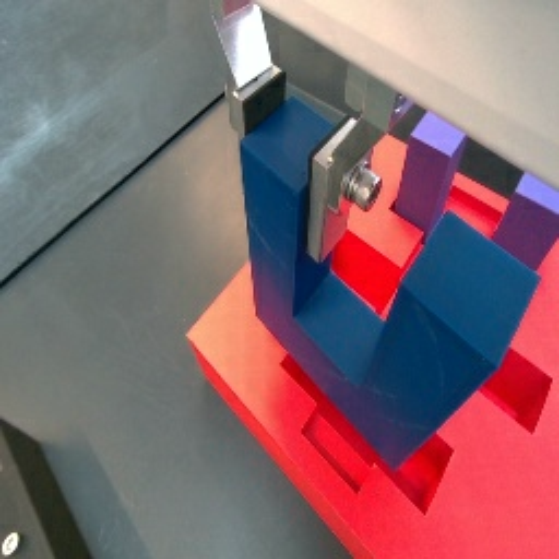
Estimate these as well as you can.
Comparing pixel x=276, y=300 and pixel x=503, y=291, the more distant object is pixel x=276, y=300.
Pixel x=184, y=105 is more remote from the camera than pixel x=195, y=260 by 10 cm.
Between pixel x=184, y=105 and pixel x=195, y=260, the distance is 19 cm.
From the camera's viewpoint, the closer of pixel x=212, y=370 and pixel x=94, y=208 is pixel x=212, y=370.
